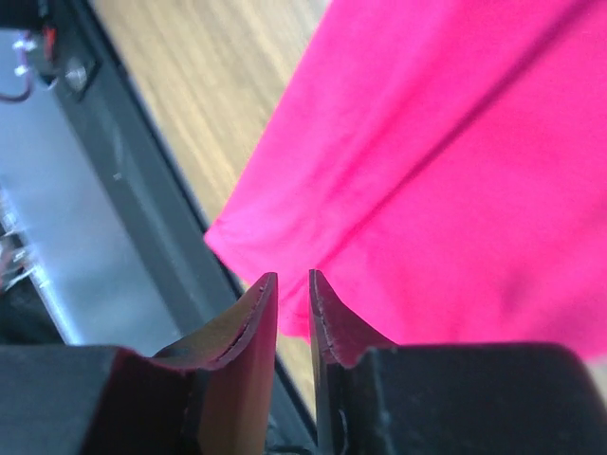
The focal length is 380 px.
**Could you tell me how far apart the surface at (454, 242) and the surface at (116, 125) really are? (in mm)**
328 mm

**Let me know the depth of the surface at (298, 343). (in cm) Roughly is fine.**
31 cm

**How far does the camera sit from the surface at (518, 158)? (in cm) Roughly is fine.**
18 cm

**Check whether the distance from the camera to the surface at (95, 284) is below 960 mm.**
yes

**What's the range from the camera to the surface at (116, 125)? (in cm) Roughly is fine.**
36 cm

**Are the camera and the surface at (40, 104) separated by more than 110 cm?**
no

